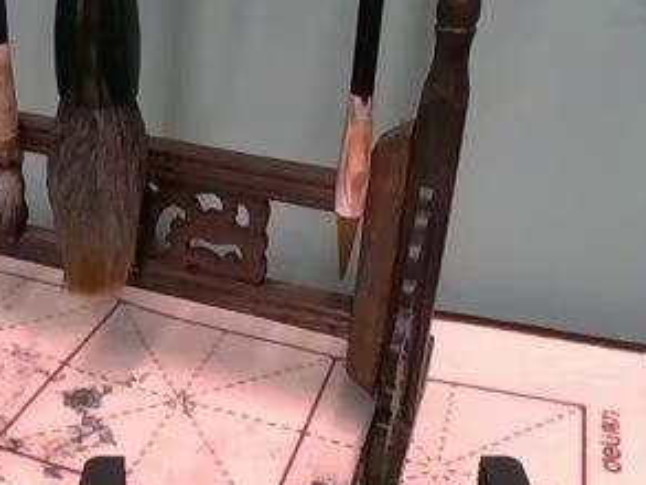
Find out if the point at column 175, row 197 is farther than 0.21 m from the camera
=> Yes
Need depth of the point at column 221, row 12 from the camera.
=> Roughly 0.37 m
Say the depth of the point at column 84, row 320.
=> Roughly 0.37 m
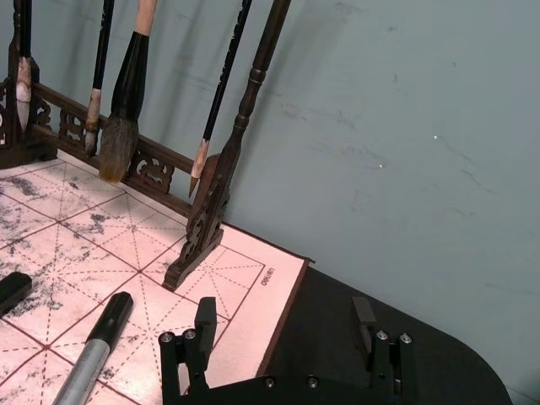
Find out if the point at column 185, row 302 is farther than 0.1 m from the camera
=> Yes
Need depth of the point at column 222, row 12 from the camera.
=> Roughly 0.36 m
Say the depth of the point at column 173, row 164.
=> Roughly 0.32 m
